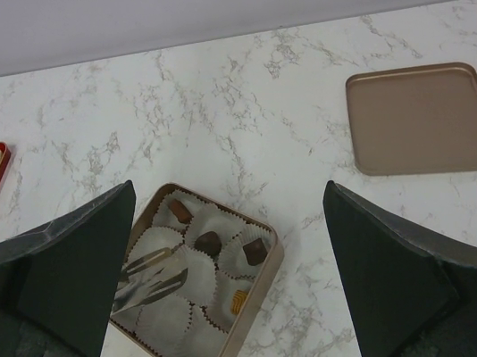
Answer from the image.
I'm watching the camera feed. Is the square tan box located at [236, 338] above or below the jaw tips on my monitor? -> In the picture, the square tan box located at [236, 338] is below the jaw tips.
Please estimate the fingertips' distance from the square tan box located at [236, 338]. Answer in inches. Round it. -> About 12 in from the square tan box located at [236, 338].
